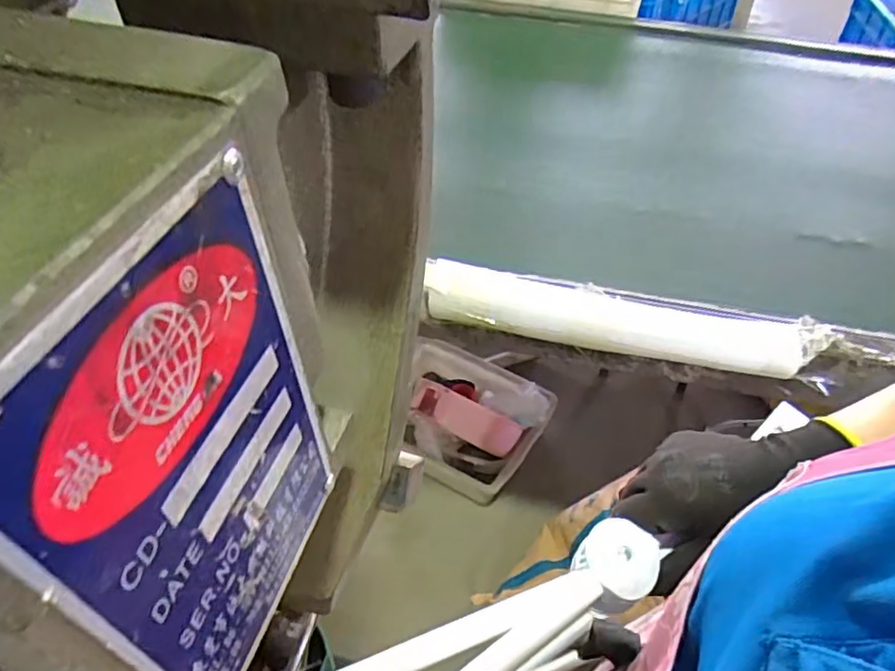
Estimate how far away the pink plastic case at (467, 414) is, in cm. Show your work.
Opposite edges: (413, 393), (516, 444)
Real span: about 30.0 cm
Span in pixels = sqrt((516 - 413)^2 + (444 - 393)^2) = 115 px
Focal length: about 620 px
Depth = focal length * real span / span in pixels = 620 * 30.0 / 115 = 161.7 cm
